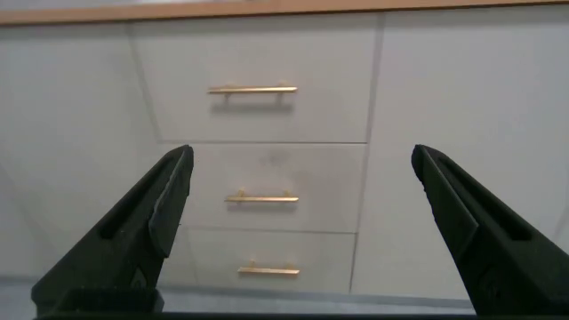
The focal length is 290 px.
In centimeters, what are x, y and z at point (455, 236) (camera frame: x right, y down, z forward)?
(5.6, 2.5, 9.3)

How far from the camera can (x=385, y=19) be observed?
44.1 cm

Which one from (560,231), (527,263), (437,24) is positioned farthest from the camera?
(560,231)

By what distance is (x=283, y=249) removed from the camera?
0.735 m

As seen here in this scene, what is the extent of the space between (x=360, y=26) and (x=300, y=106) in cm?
16.1

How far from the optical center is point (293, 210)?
66.1cm

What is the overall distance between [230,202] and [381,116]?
1.223 ft

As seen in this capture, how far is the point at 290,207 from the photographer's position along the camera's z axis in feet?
2.157

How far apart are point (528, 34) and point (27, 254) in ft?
4.172

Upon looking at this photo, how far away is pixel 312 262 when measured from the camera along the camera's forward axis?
0.760 meters

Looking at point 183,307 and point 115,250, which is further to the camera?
point 183,307

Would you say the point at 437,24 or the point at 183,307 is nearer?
the point at 437,24

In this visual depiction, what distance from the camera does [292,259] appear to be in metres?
0.756

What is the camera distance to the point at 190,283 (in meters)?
0.854

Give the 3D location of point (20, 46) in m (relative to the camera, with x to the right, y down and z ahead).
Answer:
(-0.458, -0.196, 0.503)

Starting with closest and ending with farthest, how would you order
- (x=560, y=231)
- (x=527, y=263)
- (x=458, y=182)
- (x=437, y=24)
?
(x=527, y=263), (x=458, y=182), (x=437, y=24), (x=560, y=231)

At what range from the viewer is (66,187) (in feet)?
2.230

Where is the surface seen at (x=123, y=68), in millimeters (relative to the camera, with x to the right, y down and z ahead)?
(-282, -161, 510)

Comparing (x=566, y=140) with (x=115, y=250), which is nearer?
(x=115, y=250)

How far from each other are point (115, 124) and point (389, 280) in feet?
2.489

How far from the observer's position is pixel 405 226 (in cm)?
66.9

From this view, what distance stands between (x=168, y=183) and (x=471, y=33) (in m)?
0.514

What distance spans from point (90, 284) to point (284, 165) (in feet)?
1.751
